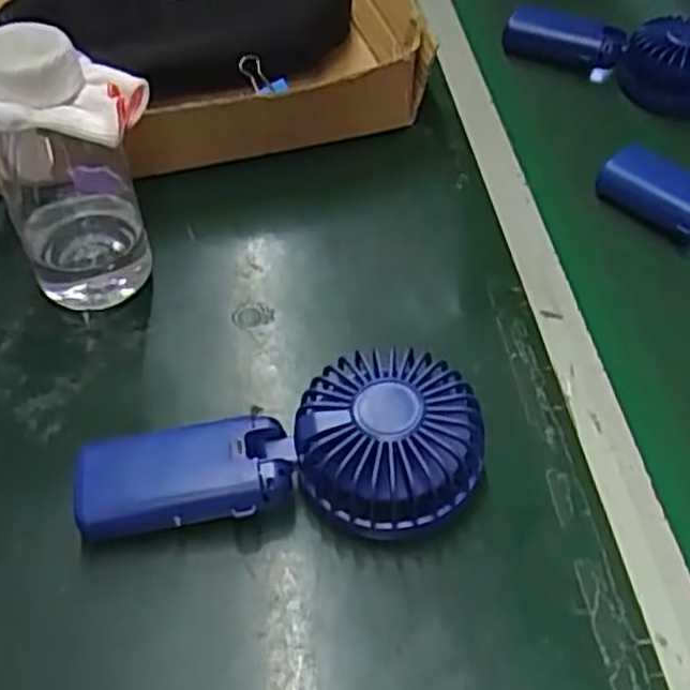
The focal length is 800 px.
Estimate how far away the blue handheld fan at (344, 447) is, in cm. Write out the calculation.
Endpoints: (80, 447), (484, 444)
Real size ≈ 18.6 cm
Size in the image = √((484 − 80)² + (447 − 444)²) = 404 px
Distance from the camera = focal length × real size ÷ size in the image = 800 × 18.6 ÷ 404 = 36.8 cm
